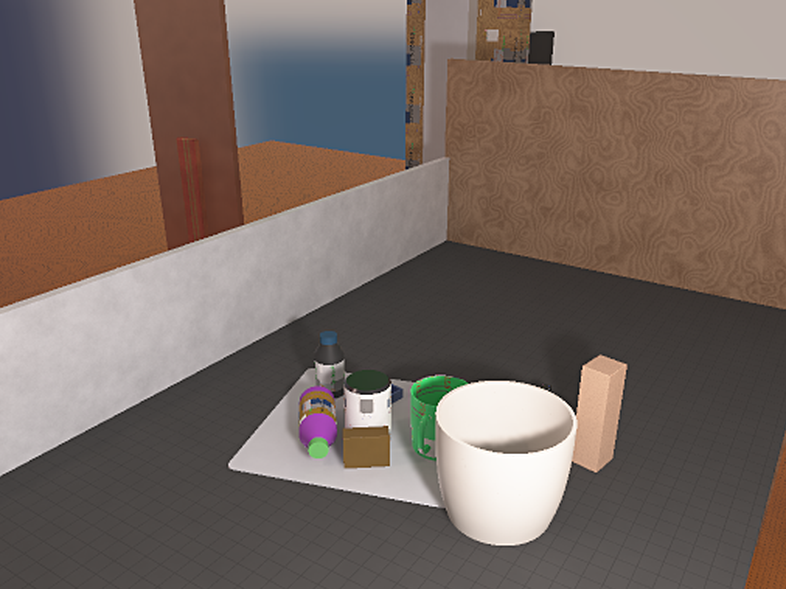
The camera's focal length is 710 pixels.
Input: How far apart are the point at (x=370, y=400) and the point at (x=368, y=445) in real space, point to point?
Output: 6.7 centimeters.
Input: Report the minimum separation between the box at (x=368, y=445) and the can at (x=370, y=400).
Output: 1.1 centimeters.
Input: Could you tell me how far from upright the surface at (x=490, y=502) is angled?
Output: 6 deg.
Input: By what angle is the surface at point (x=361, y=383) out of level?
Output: 2 deg.
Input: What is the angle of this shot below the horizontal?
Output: 23 deg.
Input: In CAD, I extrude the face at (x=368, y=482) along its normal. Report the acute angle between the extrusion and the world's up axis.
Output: 0 deg.
